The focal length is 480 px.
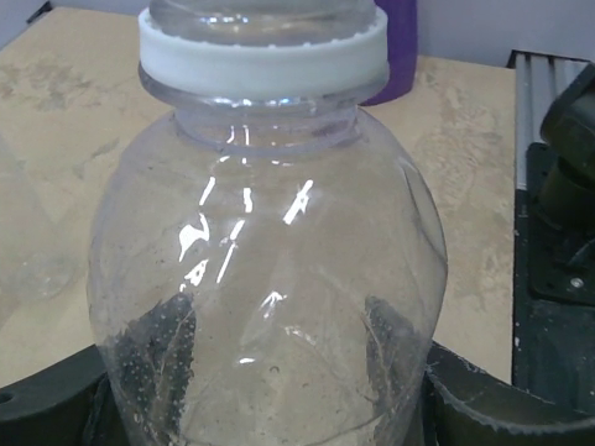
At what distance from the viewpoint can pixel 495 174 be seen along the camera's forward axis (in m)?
0.503

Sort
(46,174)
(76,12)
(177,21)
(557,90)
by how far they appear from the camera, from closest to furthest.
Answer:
(177,21) < (46,174) < (557,90) < (76,12)

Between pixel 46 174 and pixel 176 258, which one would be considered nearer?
pixel 176 258

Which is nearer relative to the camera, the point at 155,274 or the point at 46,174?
the point at 155,274

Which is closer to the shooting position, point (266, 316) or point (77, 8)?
point (266, 316)

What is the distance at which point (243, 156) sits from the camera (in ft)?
0.214

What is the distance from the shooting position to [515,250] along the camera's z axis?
1.428 feet

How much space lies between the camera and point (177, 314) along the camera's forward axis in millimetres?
63

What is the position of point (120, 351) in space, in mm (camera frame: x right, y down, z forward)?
(-25, 18, 67)

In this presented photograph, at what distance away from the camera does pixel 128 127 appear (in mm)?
567

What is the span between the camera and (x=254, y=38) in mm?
56

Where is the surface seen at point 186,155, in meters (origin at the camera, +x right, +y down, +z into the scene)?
(-0.015, -0.009, 0.067)

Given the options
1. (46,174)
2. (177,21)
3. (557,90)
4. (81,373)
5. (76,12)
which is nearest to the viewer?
(177,21)

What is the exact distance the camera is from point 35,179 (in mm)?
514

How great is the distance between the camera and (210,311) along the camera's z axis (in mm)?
62

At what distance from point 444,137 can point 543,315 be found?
0.769ft

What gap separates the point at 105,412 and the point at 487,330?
0.362 meters

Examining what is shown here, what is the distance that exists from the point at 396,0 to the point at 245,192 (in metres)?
0.512

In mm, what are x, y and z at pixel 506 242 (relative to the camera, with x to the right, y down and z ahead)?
(195, 19, 445)

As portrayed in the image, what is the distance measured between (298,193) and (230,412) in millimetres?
31

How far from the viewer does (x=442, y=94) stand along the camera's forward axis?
59.8 cm

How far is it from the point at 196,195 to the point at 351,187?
0.070 ft

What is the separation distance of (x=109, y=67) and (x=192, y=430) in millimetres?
678
